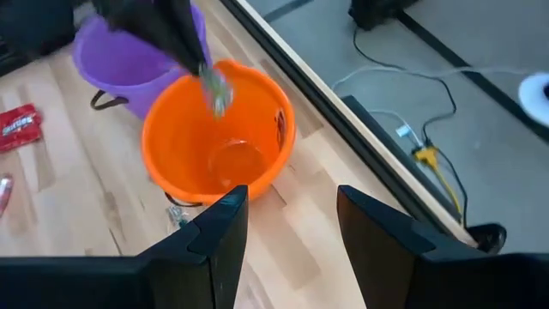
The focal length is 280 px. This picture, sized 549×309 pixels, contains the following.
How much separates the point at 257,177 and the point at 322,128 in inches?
5.05

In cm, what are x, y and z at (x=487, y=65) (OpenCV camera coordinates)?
(112.0, -45.3, 143.9)

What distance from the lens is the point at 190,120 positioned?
14.15 inches

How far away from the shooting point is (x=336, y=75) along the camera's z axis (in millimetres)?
1491

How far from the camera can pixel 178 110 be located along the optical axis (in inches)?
13.36

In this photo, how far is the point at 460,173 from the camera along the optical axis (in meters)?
1.228

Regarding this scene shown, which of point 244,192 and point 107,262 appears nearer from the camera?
point 107,262

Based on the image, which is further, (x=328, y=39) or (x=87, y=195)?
(x=328, y=39)

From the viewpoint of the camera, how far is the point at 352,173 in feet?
1.326

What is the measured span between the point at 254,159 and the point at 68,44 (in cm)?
47.3

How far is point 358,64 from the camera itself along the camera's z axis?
1.506 metres

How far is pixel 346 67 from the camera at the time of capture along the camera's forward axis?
150.7 cm

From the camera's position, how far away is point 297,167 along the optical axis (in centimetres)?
41.5

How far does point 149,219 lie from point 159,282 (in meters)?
0.408

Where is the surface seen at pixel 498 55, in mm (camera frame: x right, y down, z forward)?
(1196, -514, 1460)

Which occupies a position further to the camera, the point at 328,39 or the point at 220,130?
the point at 328,39

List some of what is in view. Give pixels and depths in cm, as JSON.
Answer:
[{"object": "orange bucket", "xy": [219, 129], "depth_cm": 39.9}]

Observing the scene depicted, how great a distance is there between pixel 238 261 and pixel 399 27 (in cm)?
182.8
